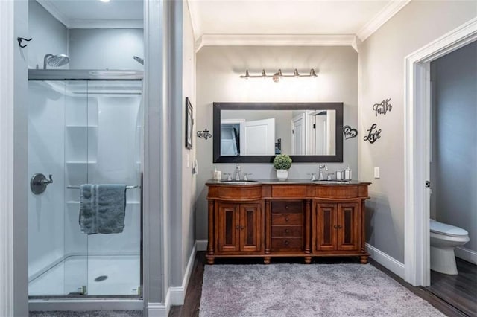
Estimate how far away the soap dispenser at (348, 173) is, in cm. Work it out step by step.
Edge pixels: (347, 166), (347, 180)
Real size ≈ 17.9 cm
Size in pixels = 180 - 166 = 14 px
Focal length ≈ 280 px
Depth = focal length · real size / size in pixels = 280 · 17.9 / 14 = 358.0 cm
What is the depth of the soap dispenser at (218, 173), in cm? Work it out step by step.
Edge pixels: (215, 165), (215, 180)
Real size ≈ 17.8 cm
Size in pixels = 180 - 165 = 15 px
Depth = focal length · real size / size in pixels = 280 · 17.8 / 15 = 332.3 cm
